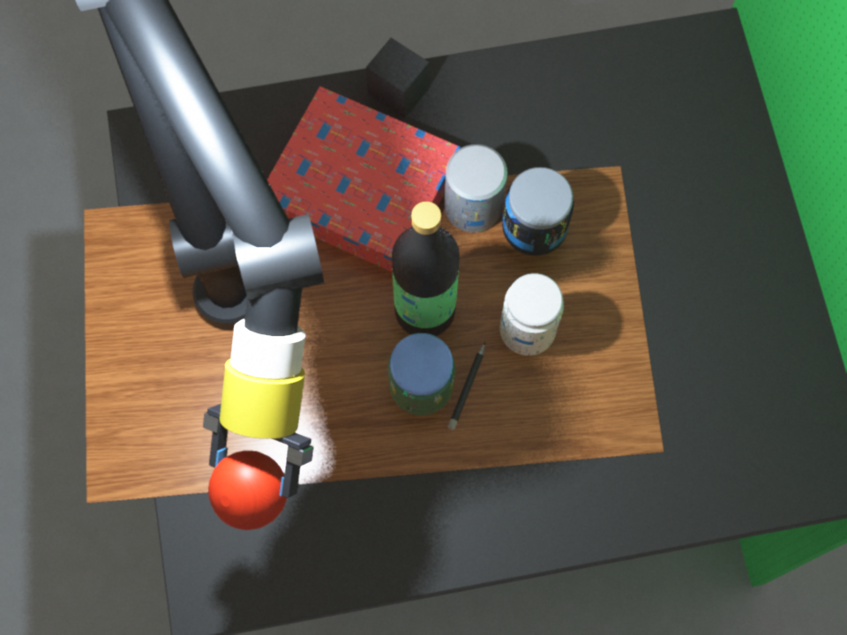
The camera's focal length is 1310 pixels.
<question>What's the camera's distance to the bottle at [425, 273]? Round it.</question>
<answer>1.4m.</answer>
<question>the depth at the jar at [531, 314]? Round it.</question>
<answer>1.5m.</answer>
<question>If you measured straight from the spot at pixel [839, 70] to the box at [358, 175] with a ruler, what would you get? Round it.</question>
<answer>0.6m.</answer>
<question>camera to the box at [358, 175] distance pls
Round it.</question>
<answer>1.6m.</answer>
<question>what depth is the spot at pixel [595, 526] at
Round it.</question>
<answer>1.6m.</answer>
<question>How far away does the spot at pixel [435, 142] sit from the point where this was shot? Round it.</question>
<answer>1.7m.</answer>
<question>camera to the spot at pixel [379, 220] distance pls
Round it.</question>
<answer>1.6m.</answer>
